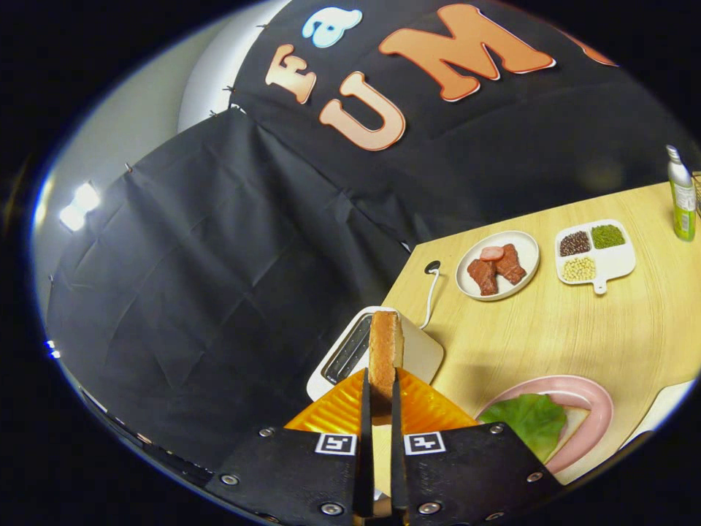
- viewer distance to the leafy greens seen at (529, 422): 6 in.
- the dark grommet seen at (432, 267) camera range: 27 in.
- shallower of the wooden table seen at (565, 329) and pixel (262, 265): The wooden table seen at (565, 329).
- distance pixel (318, 201) to pixel (548, 156): 38 in.
